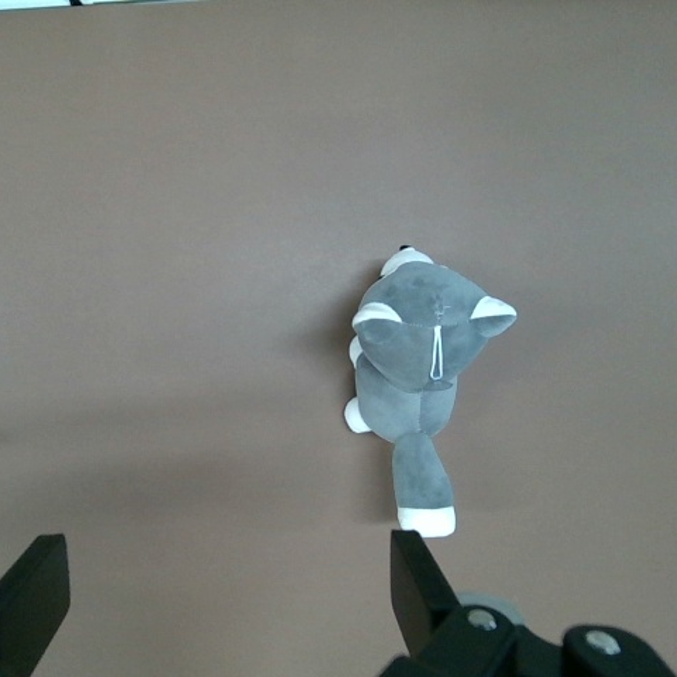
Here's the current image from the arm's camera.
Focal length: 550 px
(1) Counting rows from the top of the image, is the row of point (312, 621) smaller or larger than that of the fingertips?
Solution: larger
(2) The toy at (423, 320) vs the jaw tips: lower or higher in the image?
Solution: higher
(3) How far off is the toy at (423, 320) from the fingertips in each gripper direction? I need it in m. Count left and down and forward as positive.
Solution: (-0.146, -0.042, 0.298)
